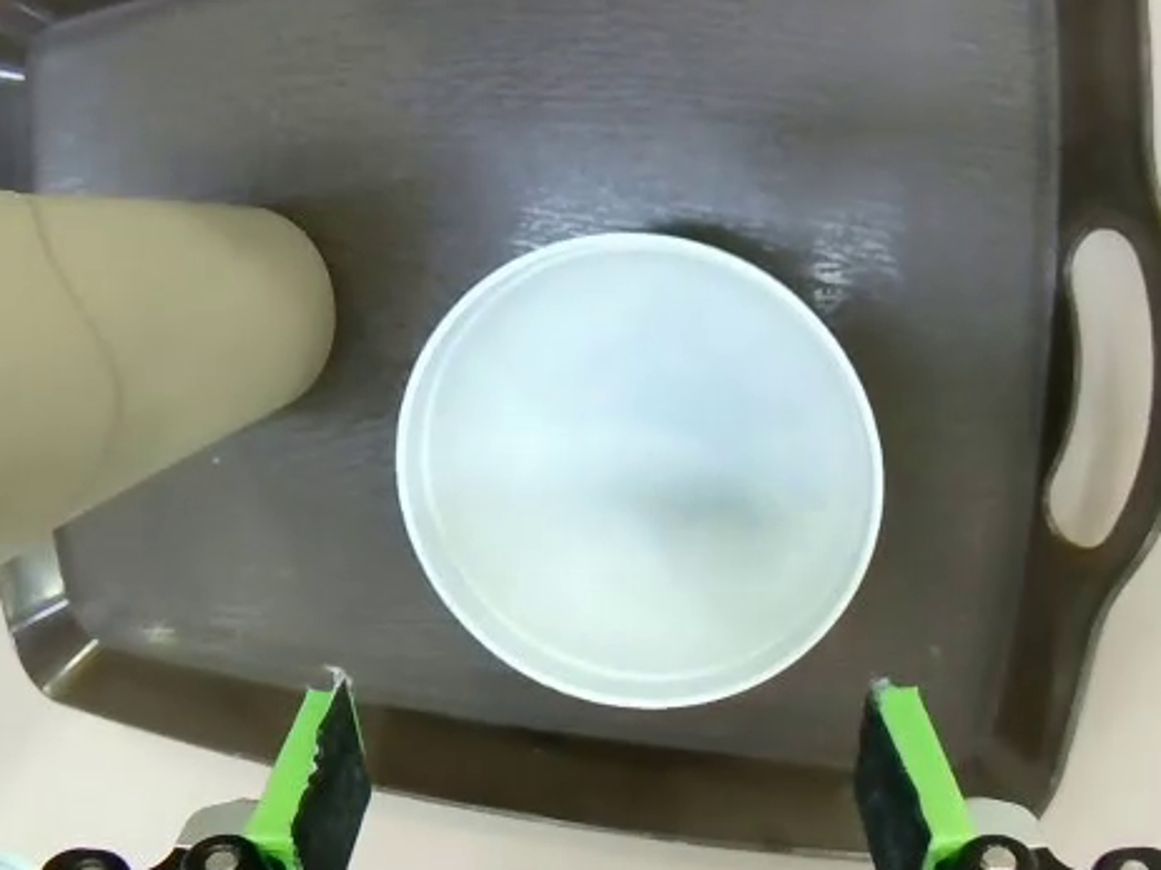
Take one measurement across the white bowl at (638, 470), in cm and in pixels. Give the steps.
Actual span ~ 11.4 cm
Edge pixels: (640, 234), (640, 708)
Apparent span = 708 - 234 = 474 px
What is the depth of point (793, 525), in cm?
24.8
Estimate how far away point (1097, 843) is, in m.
0.260
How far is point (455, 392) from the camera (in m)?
0.229
